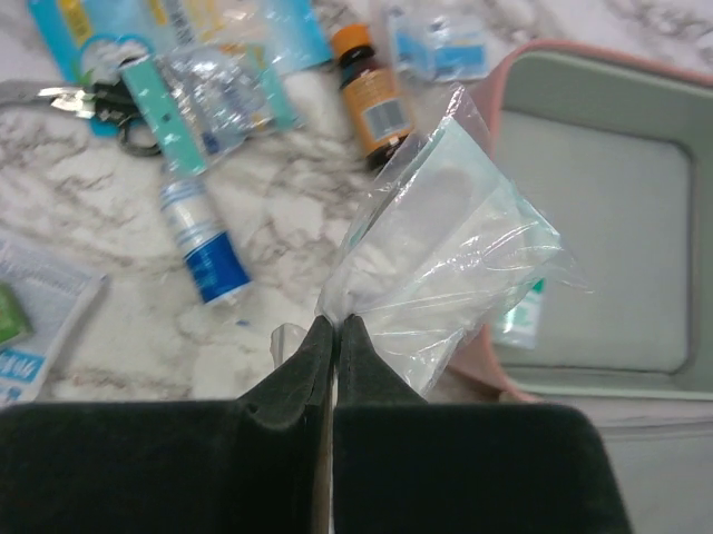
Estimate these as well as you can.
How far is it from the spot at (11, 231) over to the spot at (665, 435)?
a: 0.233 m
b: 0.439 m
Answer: b
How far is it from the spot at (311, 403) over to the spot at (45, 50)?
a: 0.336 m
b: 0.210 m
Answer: a
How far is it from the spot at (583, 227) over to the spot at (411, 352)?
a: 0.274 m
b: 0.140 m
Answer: a
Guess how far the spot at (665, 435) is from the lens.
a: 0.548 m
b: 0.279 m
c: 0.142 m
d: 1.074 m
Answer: b
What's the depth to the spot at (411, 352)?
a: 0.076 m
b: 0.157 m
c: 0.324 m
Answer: b
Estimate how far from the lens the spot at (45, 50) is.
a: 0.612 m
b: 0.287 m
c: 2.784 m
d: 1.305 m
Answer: b
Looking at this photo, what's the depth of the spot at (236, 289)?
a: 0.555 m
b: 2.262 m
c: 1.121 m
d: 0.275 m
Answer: d
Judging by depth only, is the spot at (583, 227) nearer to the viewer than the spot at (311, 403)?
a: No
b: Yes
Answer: a
